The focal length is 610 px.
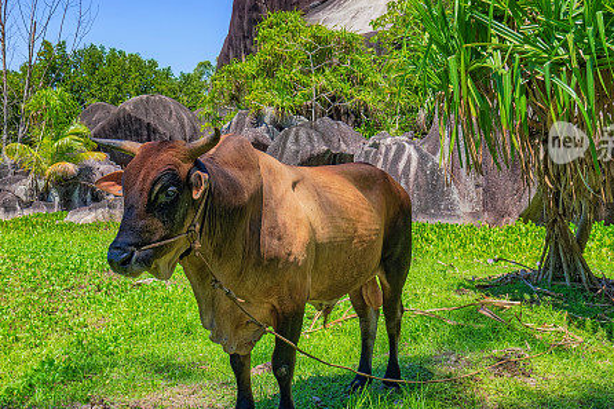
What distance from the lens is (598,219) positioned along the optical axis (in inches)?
427

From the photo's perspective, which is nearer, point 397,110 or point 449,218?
point 449,218

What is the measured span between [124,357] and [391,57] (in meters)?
4.11

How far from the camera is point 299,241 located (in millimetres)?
3235

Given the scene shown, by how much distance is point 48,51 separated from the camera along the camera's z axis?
31.3 metres

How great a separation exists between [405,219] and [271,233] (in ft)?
4.75

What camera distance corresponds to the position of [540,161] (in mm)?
5905

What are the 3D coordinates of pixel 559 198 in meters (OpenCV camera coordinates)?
(2.55, -0.07, 6.22)

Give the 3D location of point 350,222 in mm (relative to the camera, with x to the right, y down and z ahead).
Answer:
(254, 98, 3619)

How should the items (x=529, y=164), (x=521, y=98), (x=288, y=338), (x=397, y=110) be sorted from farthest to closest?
(x=397, y=110)
(x=529, y=164)
(x=521, y=98)
(x=288, y=338)

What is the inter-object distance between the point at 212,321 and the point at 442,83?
2.97m

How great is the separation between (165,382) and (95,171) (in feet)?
44.6

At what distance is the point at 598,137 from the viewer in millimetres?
5363

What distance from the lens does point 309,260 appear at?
332 centimetres

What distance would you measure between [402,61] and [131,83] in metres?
31.3

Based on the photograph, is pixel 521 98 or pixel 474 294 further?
pixel 474 294

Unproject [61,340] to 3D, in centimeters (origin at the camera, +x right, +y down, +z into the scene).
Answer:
(-217, 119, 555)

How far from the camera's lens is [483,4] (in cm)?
514

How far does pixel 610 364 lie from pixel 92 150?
17.0 metres

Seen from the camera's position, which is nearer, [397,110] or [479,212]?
[479,212]

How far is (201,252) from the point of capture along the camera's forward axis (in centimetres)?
291

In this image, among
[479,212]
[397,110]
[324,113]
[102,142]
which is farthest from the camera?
[324,113]

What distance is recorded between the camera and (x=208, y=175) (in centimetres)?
280
